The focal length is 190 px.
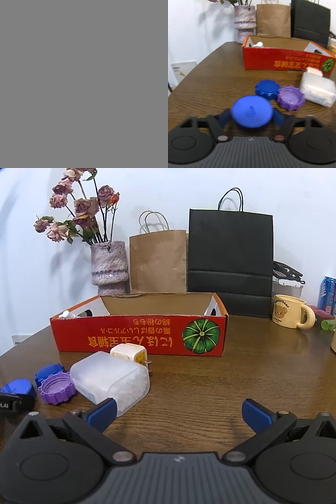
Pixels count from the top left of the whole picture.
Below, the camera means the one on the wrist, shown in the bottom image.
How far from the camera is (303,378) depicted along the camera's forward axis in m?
0.23

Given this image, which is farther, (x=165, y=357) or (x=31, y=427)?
(x=165, y=357)

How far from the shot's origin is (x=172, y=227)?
60.3 centimetres

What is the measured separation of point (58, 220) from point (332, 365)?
1083 mm

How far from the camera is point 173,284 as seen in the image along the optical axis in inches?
23.62

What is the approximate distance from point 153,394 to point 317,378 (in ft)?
0.83

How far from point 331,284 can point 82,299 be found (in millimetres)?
1000

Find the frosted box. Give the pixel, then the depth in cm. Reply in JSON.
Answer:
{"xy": [109, 382], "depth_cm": 18.7}

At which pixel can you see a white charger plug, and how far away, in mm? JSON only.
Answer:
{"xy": [130, 354], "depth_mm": 243}

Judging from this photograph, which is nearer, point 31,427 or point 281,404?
point 31,427

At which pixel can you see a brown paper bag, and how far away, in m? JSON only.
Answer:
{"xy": [158, 260], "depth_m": 0.595}

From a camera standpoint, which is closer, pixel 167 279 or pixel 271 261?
pixel 271 261

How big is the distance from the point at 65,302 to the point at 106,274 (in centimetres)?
36.7

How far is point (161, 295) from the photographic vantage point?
50.5cm

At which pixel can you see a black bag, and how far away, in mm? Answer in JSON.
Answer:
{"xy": [230, 263], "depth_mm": 506}

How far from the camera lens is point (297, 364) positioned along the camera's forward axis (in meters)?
0.27

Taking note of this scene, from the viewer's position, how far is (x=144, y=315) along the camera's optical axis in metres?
0.29

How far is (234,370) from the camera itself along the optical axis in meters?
0.27

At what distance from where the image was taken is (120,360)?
0.735 ft

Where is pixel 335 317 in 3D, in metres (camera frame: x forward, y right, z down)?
(0.504, 0.613, -0.091)

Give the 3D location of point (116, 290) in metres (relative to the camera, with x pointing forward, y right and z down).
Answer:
(0.633, -0.178, -0.157)

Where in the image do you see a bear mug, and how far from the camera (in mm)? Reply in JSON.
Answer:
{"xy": [289, 311], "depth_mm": 430}
